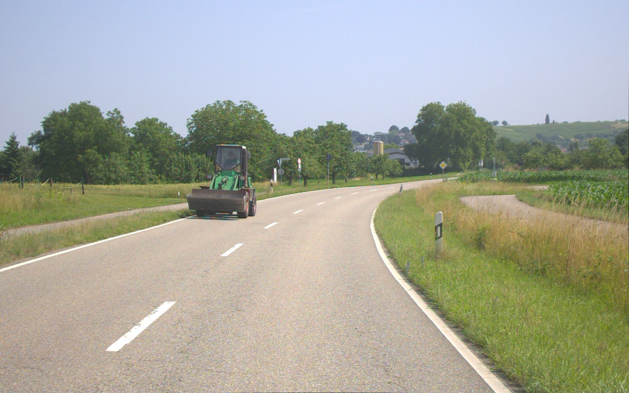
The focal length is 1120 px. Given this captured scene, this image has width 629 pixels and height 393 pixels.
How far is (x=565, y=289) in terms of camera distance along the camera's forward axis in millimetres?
13890

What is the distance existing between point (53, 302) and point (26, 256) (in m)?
5.93

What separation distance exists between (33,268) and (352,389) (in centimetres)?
1055

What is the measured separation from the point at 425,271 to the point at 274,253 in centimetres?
593

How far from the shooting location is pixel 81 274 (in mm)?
17000

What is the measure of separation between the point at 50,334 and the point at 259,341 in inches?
80.5

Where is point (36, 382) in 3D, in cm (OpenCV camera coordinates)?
(-208, 142, 845)

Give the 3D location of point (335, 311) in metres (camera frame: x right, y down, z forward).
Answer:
(0.28, 1.42, 13.46)

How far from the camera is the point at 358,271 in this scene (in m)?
19.3

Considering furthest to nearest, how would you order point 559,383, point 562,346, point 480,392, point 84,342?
point 84,342 → point 562,346 → point 480,392 → point 559,383

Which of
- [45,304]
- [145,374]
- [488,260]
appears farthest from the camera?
[488,260]

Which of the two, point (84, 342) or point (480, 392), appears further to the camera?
point (84, 342)

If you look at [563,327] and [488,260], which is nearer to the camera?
[563,327]

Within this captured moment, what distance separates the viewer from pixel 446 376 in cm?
909

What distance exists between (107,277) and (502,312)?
291 inches

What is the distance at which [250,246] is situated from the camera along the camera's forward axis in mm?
24765

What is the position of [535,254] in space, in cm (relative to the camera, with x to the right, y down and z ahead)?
(365, 100, 1837)

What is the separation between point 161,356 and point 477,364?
9.03ft

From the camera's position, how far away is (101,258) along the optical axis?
20.2 meters

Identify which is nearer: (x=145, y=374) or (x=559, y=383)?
(x=559, y=383)

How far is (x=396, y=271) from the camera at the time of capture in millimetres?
19399

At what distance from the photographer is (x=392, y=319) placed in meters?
12.8

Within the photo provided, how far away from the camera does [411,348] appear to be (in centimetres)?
1058
